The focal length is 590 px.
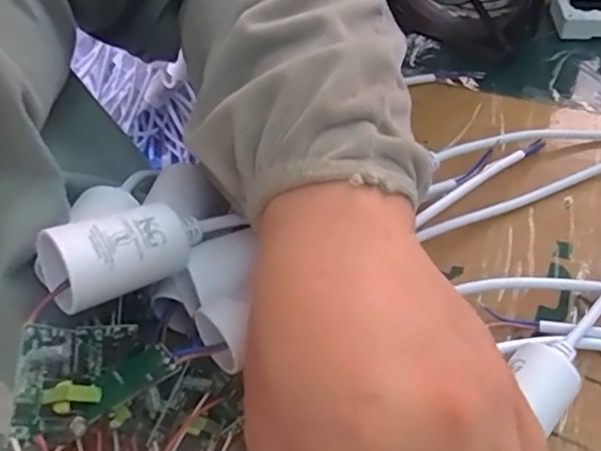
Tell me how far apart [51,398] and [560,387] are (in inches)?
7.03

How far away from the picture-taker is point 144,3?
292mm

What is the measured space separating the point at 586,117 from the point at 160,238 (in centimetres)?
25.7

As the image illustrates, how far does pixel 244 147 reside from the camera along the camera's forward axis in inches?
8.54

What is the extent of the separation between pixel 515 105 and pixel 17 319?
0.282m

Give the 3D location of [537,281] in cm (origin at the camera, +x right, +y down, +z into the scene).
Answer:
(10.9, 2.6, 25.8)

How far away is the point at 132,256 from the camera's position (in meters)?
0.213

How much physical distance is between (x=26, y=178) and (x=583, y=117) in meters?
0.291

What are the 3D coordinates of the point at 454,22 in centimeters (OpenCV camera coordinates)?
(10.5, -13.8, 38.2)

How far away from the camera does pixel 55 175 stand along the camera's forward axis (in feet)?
0.771

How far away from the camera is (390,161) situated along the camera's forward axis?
21.6cm

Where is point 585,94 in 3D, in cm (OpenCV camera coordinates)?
(18.2, -8.4, 34.9)

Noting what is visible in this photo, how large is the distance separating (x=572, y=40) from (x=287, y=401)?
33.6 cm

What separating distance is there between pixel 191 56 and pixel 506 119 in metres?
0.186

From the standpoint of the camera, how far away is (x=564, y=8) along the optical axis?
0.379 m

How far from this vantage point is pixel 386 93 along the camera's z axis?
0.755 feet

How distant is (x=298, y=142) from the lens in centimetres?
20.7

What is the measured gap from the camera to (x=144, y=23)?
295mm
